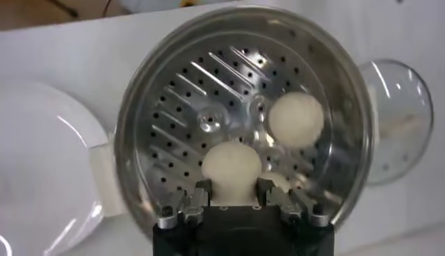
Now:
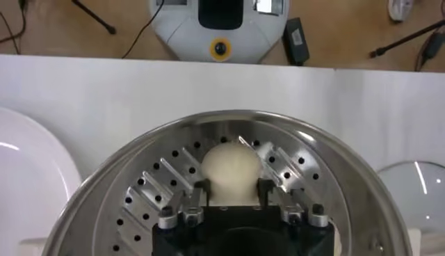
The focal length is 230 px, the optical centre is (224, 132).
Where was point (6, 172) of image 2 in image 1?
[34, 138]
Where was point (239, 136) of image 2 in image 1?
[231, 46]
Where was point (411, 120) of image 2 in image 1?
[368, 28]
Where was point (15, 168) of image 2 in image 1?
[41, 133]
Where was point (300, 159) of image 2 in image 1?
[282, 59]
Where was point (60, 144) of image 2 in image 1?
[76, 102]
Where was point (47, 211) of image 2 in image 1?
[80, 164]
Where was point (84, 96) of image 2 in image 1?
[85, 57]
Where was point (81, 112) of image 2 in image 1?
[85, 72]
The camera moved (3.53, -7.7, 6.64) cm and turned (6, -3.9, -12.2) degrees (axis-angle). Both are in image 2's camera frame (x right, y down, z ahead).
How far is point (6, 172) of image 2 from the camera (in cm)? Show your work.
Match in image 1: (34, 138)
Lens distortion: small
Corrected for the turn = (34, 138) rotated by (-6, 3.9, 12.2) degrees = (59, 124)
Shift in x = 59 − 6 = 53 px
Pixels from centre = 59 − 224 = -165 px
Depth = (focal length × move right − pixels from centre × move ahead) ÷ shift = (230 × 3.53 − (-165) × 6.64) ÷ 53 = (811.9 − (-1095.6)) ÷ 53 = 1907.5 ÷ 53 = 36.0 cm
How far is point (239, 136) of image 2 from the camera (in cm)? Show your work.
Match in image 1: (231, 46)
Lens distortion: small
Corrected for the turn = (231, 46) rotated by (-6, 3.9, 12.2) degrees = (261, 77)
Shift in y = 77 − 136 = -59 px
Pixels from centre = 77 − 132 = -55 px
Depth = (focal length × move down − pixels from centre × move ahead) ÷ shift = (230 × (-7.7) − (-55) × 6.64) ÷ (-59) = (-1771 − (-365.2)) ÷ (-59) = -1405.8 ÷ (-59) = 23.8 cm
